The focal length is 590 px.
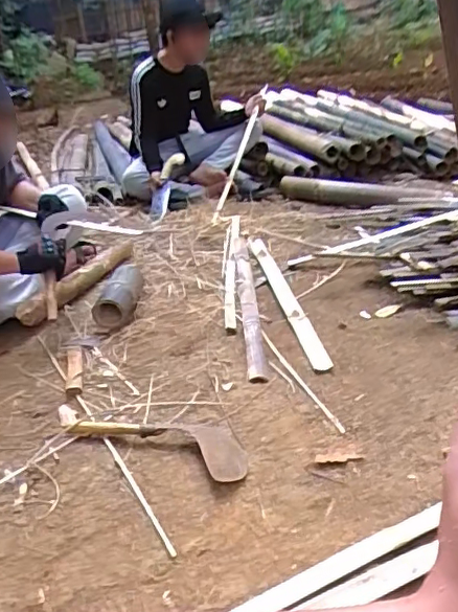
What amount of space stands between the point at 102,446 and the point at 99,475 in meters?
0.09

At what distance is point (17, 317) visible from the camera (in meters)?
1.66

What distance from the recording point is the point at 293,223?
239.7 centimetres

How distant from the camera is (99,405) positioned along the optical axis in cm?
130.9

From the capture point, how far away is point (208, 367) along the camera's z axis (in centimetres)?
141.7

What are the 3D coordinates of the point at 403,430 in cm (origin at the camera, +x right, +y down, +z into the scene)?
(34.1, 24.4, 116.9)

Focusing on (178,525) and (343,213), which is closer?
(178,525)

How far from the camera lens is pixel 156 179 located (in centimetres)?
257.5

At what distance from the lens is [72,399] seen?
131.7 cm

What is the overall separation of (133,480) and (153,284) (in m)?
0.98

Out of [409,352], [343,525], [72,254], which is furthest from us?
[72,254]

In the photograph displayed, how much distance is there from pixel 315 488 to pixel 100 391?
56.4 centimetres

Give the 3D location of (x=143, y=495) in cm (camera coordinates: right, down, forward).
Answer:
(-15.2, 33.9, 104.3)

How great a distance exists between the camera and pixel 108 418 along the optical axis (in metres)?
1.23

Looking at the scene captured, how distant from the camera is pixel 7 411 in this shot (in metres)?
1.31

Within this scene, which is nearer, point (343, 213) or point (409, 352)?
point (409, 352)

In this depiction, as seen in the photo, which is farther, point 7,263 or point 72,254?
point 72,254

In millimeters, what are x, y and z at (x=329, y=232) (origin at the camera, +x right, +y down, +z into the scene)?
(376, -272, 2245)

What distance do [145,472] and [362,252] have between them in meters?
1.12

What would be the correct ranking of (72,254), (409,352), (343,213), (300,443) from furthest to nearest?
1. (343,213)
2. (72,254)
3. (409,352)
4. (300,443)

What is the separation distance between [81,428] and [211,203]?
1522 millimetres

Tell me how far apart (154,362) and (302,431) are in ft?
1.47

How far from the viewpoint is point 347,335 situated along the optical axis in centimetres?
154.9
